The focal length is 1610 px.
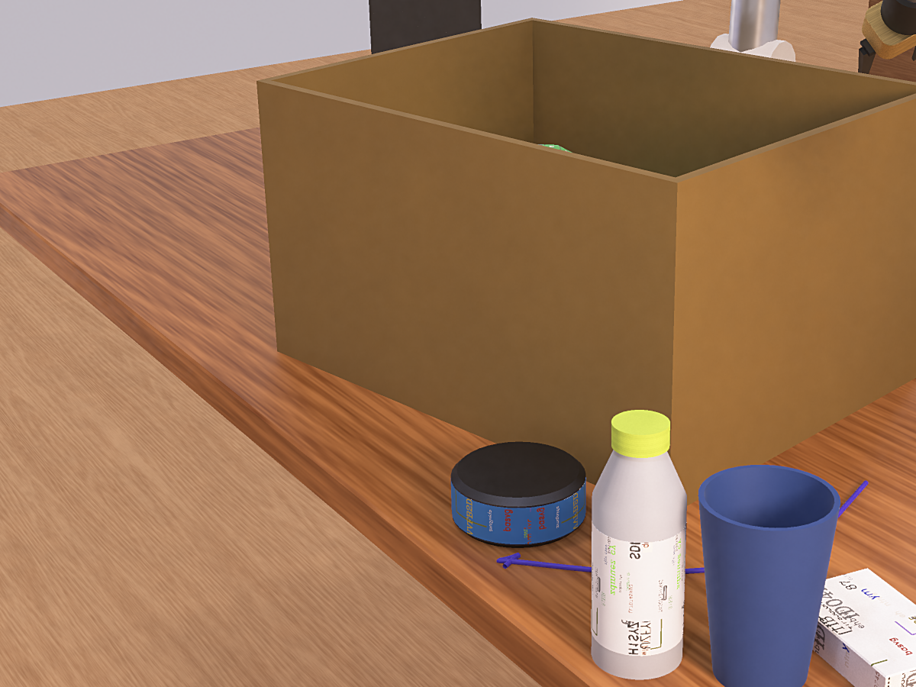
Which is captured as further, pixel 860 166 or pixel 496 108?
pixel 496 108

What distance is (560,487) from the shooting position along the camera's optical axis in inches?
38.81

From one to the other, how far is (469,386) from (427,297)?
7.0cm

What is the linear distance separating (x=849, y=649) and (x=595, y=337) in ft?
0.889

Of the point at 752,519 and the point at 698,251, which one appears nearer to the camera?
the point at 752,519

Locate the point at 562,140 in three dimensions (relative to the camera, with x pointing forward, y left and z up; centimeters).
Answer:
(139.9, -9.1, 17.7)

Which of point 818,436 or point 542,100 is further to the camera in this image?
point 542,100

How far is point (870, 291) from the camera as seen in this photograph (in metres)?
1.125

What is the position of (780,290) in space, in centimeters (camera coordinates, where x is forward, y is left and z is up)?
(104.4, -20.9, 3.4)

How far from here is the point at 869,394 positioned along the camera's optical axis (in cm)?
116.2

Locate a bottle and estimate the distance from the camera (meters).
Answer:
(638, 552), 0.827 meters

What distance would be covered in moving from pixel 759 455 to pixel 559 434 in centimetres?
13.5

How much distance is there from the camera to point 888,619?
2.836ft

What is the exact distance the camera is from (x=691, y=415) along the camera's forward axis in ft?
3.312

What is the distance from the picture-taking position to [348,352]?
1.219 m

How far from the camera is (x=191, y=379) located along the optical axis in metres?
1.288

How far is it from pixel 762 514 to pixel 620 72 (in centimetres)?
56.7

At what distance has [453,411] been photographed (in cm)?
114.8
